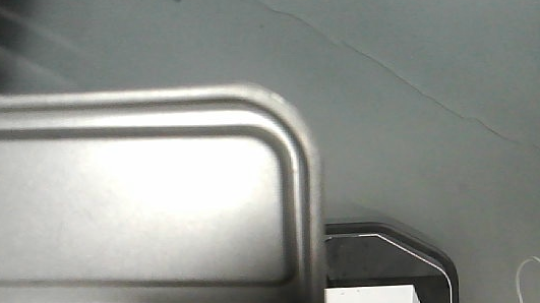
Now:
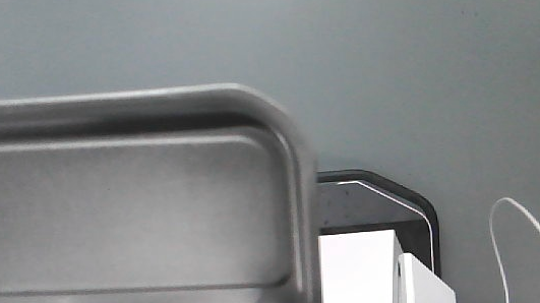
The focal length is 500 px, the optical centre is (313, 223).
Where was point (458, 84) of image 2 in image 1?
[488, 145]
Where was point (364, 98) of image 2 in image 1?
[394, 153]
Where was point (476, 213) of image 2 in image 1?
[503, 271]
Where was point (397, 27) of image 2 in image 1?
[429, 87]
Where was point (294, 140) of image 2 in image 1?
moved
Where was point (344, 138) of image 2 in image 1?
[372, 191]
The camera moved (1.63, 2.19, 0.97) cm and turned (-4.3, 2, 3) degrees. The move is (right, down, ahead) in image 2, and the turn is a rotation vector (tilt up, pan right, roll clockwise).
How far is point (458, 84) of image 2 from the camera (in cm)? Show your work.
Same point in image 1: (488, 145)
Lens distortion: small
Corrected for the turn = (488, 145) rotated by (4.3, -2, -3) degrees = (466, 98)
Parallax in y = 98 - 84 = 14 px
Pixels from centre = 98 - 223 = -125 px
Depth = (focal length * move down - pixels from centre * move ahead) / parallax = (500 * 2.19 - (-125) * 0.97) / 14 = (1095 - (-121.25)) / 14 = 1216.25 / 14 = 86.9 cm
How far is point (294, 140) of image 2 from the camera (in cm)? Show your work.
Same point in image 1: it moved, so can't triangulate
Depth ~ 13.2 cm
